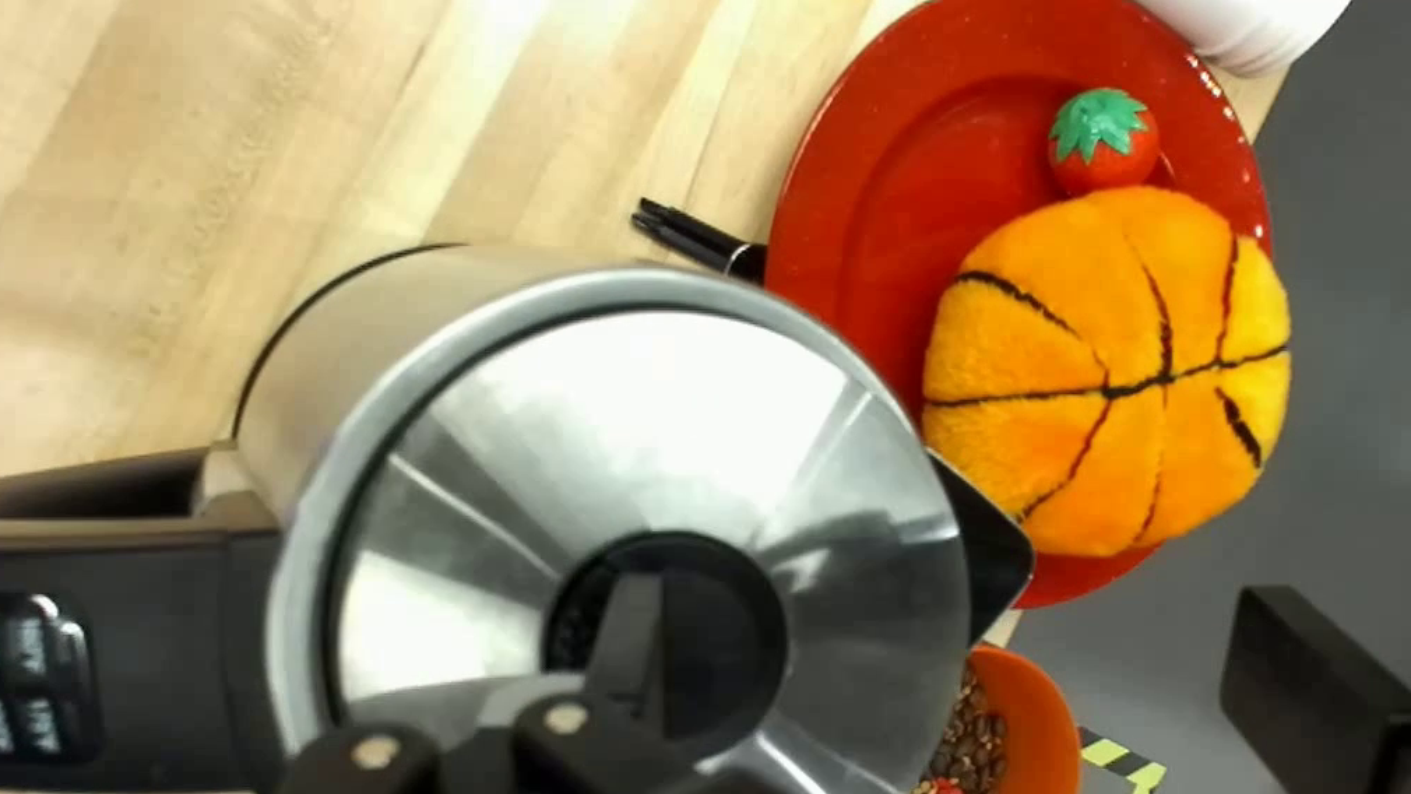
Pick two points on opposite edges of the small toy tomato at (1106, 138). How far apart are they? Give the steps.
Actual size: about 4.4 cm
Opposite edges: (1048, 149), (1158, 129)
Size in pixels = sqrt((1158 - 1048)^2 + (149 - 129)^2) = 112 px
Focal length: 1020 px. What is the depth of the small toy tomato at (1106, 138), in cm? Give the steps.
Depth = focal length * actual size / size in pixels = 1020 * 4.4 / 112 = 40.1 cm
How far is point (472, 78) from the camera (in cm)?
35.6
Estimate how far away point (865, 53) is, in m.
0.390
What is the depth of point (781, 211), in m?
0.387
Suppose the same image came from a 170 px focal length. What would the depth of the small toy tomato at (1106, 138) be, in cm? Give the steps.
Depth = focal length * actual size / size in pixels = 170 * 4.4 / 112 = 6.7 cm
